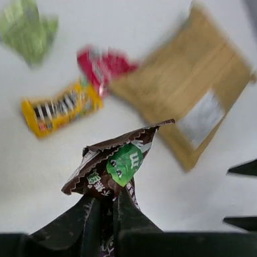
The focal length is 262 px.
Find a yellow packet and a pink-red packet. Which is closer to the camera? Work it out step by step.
Yellow packet: at (60, 110), depth ≈ 39.7 cm
Pink-red packet: at (103, 64), depth ≈ 44.5 cm
Depths: 39.7 < 44.5
Closer to the camera: yellow packet
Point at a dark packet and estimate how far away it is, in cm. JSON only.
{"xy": [114, 163], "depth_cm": 12.6}
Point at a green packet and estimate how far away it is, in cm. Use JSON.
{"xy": [24, 30], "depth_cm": 40.8}
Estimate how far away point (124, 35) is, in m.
0.492
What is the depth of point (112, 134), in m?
0.452
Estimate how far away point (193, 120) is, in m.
0.455
